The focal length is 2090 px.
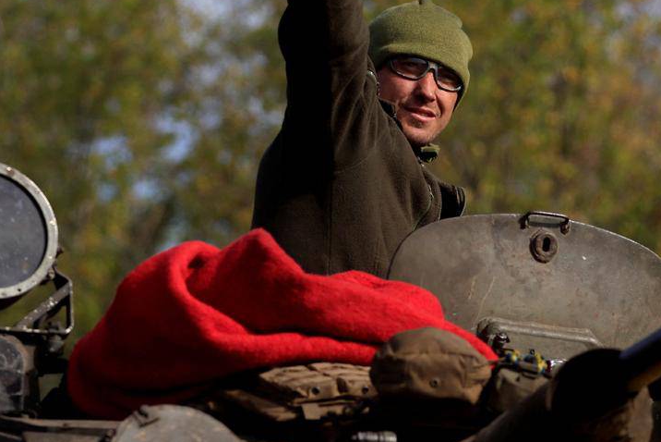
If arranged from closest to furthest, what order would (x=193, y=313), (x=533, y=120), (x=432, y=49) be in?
1. (x=193, y=313)
2. (x=432, y=49)
3. (x=533, y=120)

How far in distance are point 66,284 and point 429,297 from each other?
1.29 m

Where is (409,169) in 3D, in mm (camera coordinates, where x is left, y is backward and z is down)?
(-261, -6914, -169)

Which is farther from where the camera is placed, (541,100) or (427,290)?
(541,100)

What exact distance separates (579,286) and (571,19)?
22.4m

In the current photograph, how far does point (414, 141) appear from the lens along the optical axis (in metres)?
7.72

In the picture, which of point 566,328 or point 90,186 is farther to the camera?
point 90,186

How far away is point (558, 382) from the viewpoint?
4680 millimetres

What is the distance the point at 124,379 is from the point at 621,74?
2532 centimetres

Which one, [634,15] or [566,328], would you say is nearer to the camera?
[566,328]

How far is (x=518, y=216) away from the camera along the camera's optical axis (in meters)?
6.52

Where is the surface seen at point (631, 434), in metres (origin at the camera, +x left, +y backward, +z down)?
(-0.70, -4.84, 0.49)

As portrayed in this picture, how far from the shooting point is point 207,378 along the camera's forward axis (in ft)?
18.9

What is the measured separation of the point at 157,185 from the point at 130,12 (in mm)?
3286

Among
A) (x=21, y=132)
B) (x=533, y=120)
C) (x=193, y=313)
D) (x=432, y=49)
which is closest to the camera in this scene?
(x=193, y=313)

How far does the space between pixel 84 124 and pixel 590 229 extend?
29311 millimetres

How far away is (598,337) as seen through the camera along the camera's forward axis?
6.60m

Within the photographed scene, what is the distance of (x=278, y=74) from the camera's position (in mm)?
29642

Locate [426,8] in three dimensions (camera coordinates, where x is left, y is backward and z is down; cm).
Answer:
(-36, -791, -80)

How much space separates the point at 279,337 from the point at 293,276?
0.57 ft

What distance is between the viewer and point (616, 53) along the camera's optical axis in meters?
30.3

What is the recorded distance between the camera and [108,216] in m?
33.7

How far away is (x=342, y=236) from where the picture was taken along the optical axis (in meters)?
6.62
